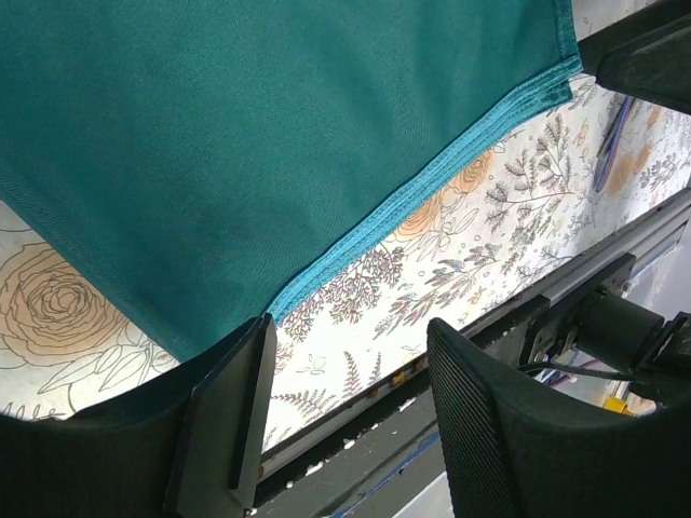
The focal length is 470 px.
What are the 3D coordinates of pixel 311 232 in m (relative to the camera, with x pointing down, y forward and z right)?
(-0.010, 0.178, -0.013)

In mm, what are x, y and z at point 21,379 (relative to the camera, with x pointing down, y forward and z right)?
(35, 133, -93)

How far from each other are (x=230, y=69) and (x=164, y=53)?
0.063 feet

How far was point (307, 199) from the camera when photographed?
0.170 m

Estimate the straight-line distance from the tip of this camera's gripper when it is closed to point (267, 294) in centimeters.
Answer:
4.0

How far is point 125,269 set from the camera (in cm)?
13.6

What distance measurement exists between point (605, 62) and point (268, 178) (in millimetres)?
145

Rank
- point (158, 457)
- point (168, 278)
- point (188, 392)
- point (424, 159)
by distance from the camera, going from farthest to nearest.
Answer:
point (424, 159), point (168, 278), point (188, 392), point (158, 457)

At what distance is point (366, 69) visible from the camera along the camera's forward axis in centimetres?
16.4

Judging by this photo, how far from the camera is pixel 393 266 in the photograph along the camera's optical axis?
22.8 cm

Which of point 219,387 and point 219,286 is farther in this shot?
point 219,286

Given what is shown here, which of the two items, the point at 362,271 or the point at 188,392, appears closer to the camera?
the point at 188,392

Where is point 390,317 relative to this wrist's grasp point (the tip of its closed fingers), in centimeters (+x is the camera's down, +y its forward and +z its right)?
(1.1, 9.6, 2.3)

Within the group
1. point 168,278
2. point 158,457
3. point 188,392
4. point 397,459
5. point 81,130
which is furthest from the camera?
point 397,459

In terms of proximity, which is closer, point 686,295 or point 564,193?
point 564,193

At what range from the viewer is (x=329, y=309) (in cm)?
21.0

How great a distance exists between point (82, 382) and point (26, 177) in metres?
0.068

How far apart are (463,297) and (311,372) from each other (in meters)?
0.117

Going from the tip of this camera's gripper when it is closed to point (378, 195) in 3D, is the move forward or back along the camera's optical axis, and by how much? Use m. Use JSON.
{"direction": "forward", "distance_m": 0.044}

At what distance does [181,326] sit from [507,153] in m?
0.192

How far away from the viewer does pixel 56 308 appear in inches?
5.20

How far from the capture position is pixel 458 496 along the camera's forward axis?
10.2 centimetres

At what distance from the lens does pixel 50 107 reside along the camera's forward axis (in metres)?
0.108

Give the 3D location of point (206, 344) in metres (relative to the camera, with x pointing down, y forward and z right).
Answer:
(0.030, 0.164, -0.049)

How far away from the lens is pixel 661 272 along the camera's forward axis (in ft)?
2.084

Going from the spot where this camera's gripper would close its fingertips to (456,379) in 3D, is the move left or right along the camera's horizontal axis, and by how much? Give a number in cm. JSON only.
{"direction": "right", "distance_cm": 2.4}

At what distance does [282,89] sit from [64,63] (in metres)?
0.060
